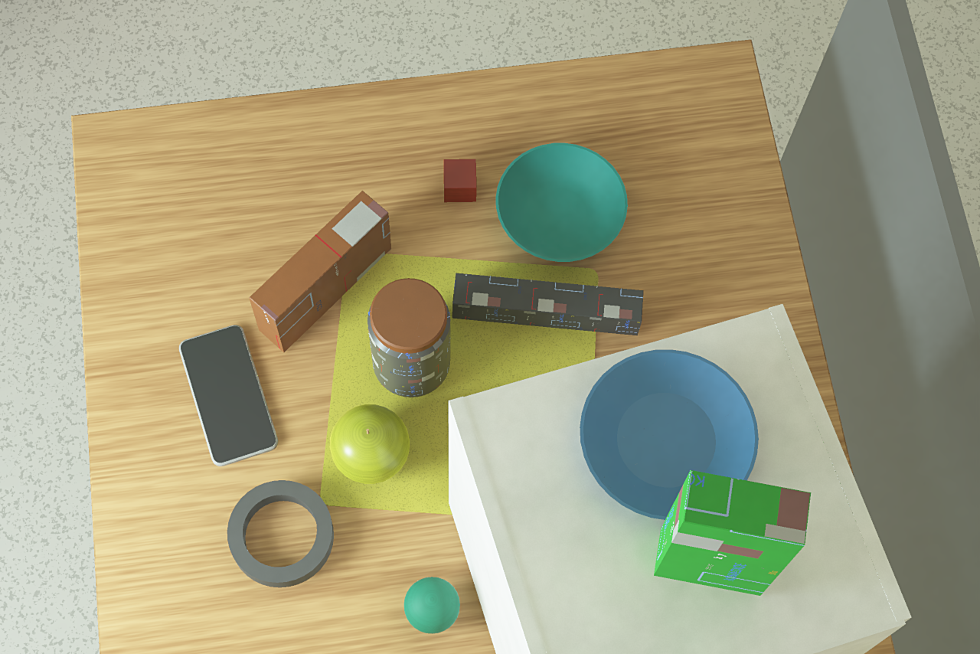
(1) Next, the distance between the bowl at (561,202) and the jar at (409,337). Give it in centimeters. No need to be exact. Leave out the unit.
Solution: 31
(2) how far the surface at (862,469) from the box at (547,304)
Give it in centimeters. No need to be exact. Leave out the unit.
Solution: 56
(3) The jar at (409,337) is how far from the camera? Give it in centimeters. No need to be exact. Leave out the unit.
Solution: 157
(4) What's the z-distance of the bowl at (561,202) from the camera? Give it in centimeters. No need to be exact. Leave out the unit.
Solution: 179
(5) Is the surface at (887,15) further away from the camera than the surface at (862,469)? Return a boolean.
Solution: False
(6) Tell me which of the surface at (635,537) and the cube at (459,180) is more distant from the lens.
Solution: cube at (459,180)
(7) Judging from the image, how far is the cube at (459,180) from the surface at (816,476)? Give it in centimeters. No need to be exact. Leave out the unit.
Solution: 60
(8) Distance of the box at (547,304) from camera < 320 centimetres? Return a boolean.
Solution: True
